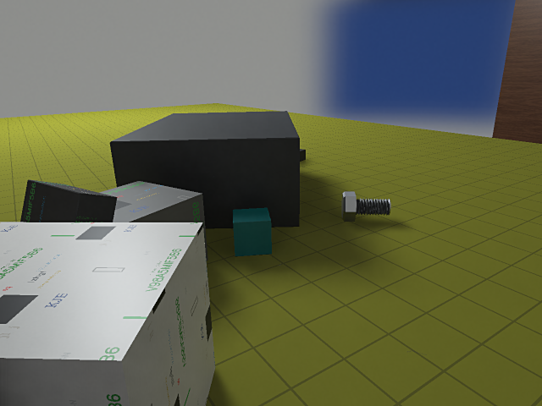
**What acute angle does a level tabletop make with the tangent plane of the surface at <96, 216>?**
approx. 90°

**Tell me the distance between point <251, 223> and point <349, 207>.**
approx. 0.106 m

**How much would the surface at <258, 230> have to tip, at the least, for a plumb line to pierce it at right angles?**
approx. 90°

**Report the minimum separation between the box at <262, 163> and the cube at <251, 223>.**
approx. 0.025 m

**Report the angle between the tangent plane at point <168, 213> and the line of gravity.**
approx. 0°

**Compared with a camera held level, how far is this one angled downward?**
approx. 19°

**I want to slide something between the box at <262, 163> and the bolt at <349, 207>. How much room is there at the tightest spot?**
approx. 0.041 m

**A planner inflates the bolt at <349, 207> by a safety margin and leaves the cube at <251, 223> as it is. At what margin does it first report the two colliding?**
approx. 0.076 m

